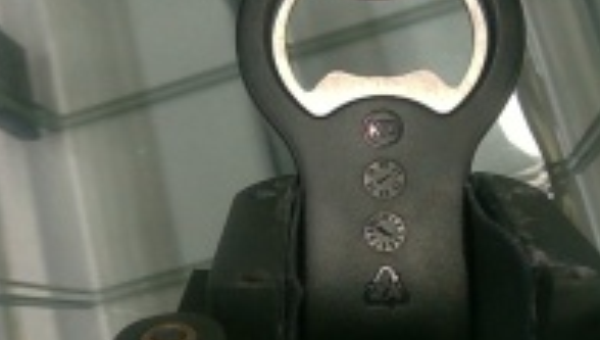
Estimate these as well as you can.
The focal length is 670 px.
* **camera range to the black plastic bottle opener at pixel (x=384, y=206):** 0.088 m
* **pixel (x=120, y=53) distance from lens:** 0.191 m
* **camera range to pixel (x=105, y=203):** 0.181 m
